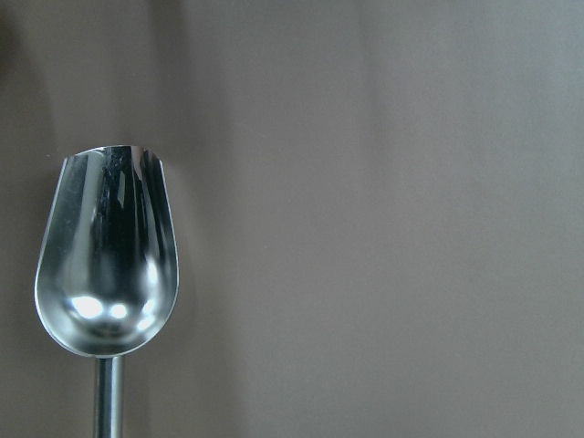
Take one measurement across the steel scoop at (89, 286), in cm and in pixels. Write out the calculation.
Actual span: about 9.7 cm
Endpoints: (36, 276), (174, 303)
Span in the image = sqrt((174 - 36)^2 + (303 - 276)^2) = 141 px
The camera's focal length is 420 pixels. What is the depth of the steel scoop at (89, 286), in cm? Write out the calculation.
Distance = focal length * actual span / span in the image = 420 * 9.7 / 141 = 28.9 cm
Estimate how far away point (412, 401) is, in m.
0.35
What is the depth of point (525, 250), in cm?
34.1
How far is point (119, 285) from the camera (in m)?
0.29
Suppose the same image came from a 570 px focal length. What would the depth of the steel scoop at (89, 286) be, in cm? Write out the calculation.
Distance = focal length * actual span / span in the image = 570 * 9.7 / 141 = 39.2 cm
